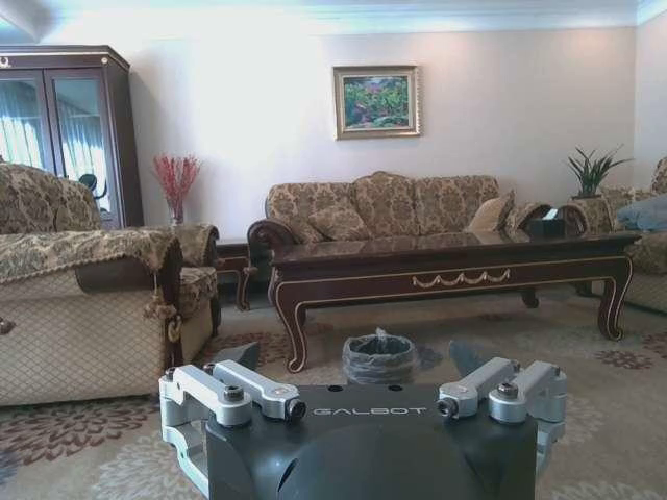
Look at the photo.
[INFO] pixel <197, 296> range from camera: 1.80 metres
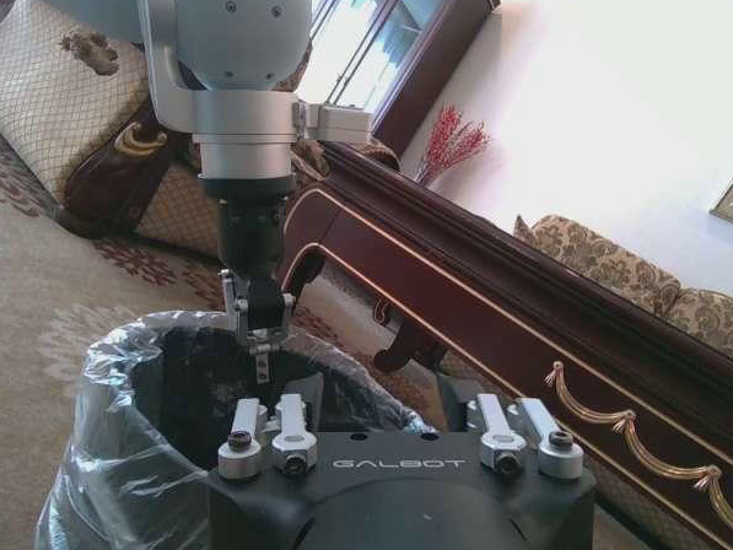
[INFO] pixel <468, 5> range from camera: 3.04 metres
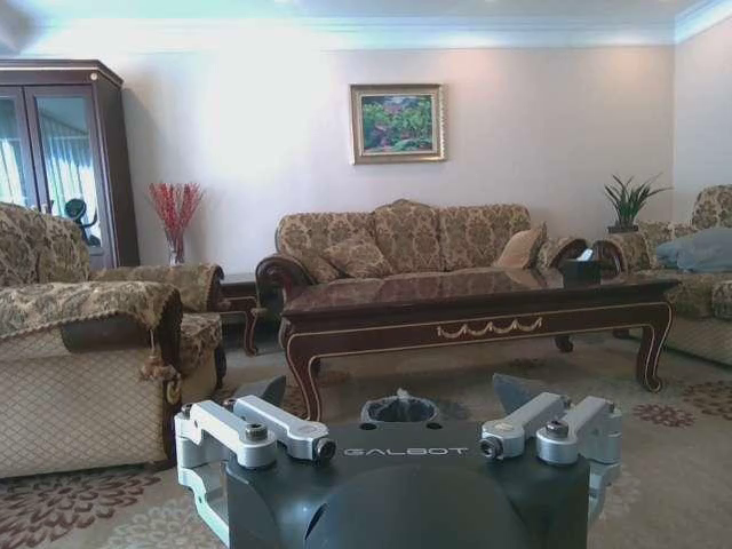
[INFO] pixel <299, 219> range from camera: 3.47 metres
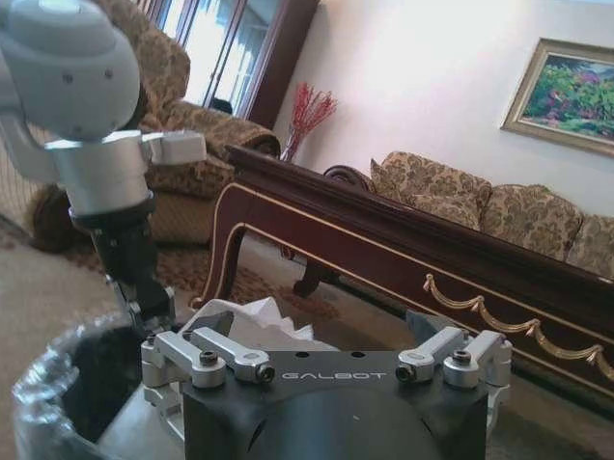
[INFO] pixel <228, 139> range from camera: 1.73 metres
